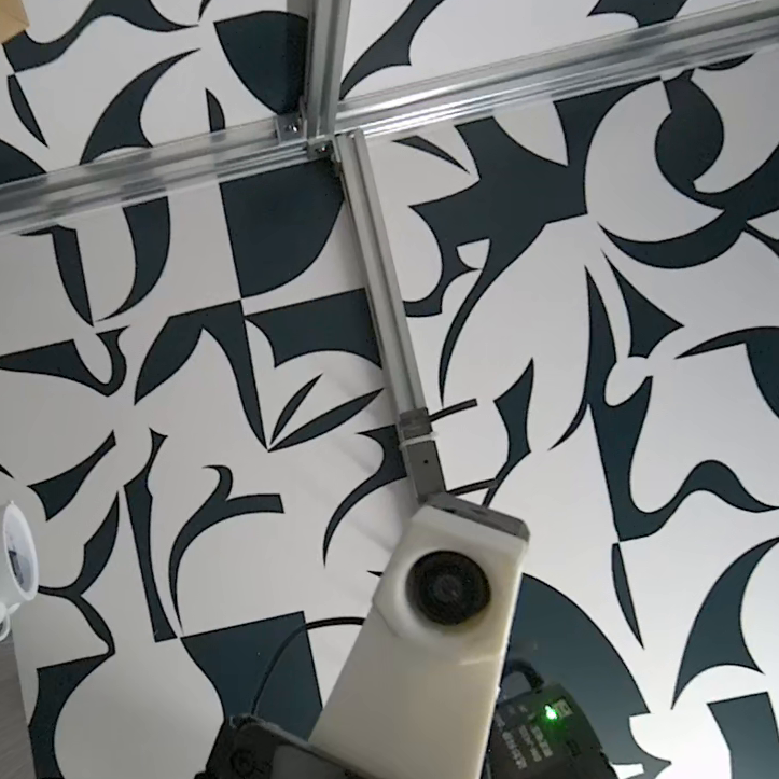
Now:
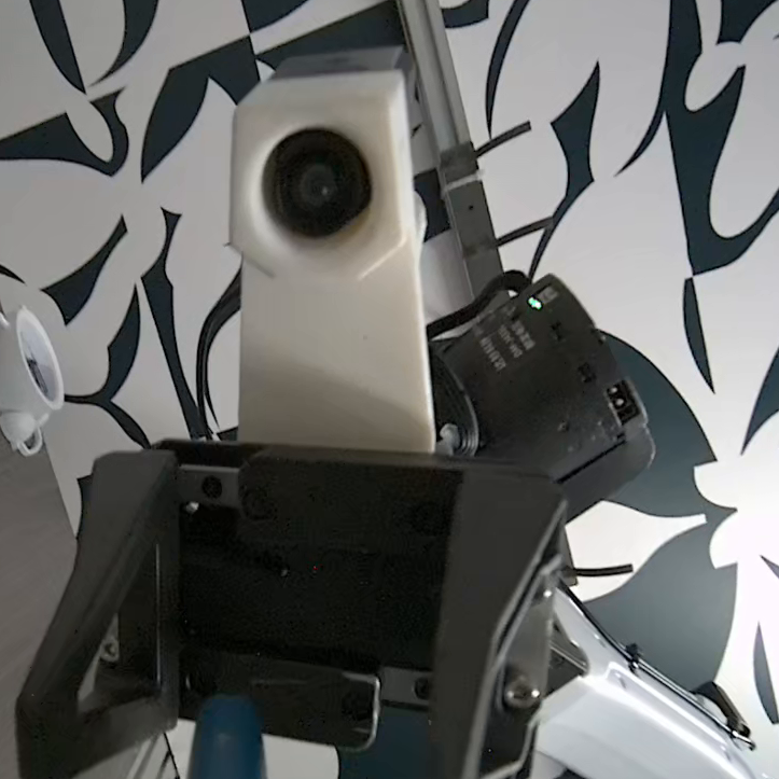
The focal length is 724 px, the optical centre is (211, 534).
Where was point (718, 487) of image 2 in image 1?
[652, 739]
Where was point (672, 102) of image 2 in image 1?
[594, 398]
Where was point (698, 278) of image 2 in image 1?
[624, 544]
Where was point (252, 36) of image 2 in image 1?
[243, 300]
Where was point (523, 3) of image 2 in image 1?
[470, 306]
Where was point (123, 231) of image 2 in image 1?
[112, 443]
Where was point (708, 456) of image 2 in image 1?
[641, 708]
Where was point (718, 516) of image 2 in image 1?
[654, 767]
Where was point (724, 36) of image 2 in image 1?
[634, 351]
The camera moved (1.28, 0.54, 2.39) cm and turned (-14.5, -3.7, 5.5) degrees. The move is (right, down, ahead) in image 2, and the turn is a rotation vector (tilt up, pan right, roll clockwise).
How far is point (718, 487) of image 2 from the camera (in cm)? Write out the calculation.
In image 1: (652, 739)
Lens distortion: small, but non-square pixels can throw off triangulation
Estimated depth ~ 69.4 cm
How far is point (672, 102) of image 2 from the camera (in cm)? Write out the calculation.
In image 1: (594, 398)
Lens distortion: small, but non-square pixels can throw off triangulation
Estimated depth ~ 64.7 cm
